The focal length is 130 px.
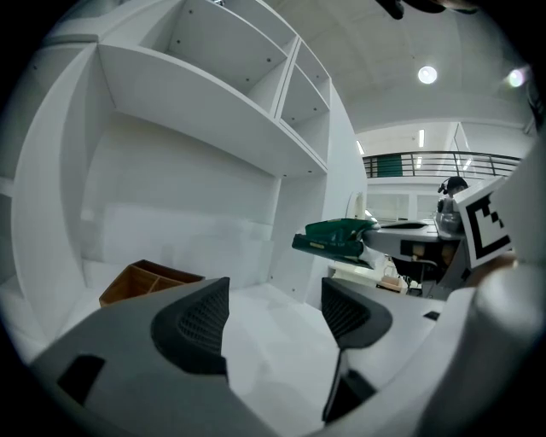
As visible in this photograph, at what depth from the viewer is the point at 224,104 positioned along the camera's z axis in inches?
8.05

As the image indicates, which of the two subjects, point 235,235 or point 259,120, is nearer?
point 259,120

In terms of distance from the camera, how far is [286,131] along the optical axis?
0.28m

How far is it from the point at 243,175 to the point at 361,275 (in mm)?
1130

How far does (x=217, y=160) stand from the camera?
0.43 metres

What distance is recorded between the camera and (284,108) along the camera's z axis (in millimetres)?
501

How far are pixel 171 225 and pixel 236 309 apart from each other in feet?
1.10

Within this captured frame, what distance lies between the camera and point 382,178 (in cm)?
293.7

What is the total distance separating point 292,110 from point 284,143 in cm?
35.3

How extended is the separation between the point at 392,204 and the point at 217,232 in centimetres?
486.1

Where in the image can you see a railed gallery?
[426,162]

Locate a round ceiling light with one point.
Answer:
[427, 75]

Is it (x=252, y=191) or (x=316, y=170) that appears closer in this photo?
(x=316, y=170)

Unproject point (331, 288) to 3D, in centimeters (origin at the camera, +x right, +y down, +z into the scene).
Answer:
(3.8, 4.7, 7.5)

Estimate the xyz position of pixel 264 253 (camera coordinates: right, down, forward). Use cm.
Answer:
(-4.6, 15.9, 54.9)

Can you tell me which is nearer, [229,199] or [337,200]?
[229,199]

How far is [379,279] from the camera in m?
0.79

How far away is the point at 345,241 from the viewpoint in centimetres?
17.9

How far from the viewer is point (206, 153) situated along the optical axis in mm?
396
